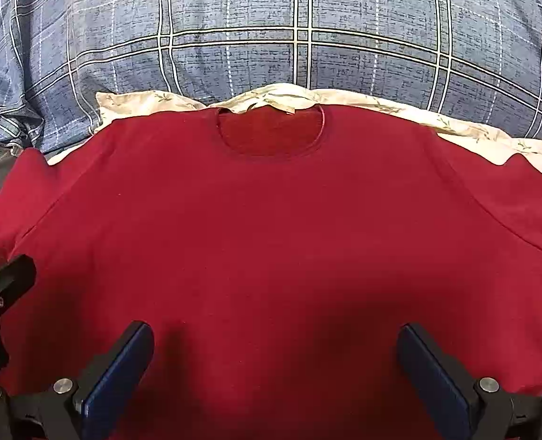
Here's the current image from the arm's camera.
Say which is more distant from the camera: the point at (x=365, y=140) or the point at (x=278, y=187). The point at (x=365, y=140) is the farther one.
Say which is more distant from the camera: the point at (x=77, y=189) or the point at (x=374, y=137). The point at (x=374, y=137) is the farther one.
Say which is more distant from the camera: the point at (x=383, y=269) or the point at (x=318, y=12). The point at (x=318, y=12) is the farther one.
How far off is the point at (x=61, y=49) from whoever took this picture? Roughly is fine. Around 28cm.
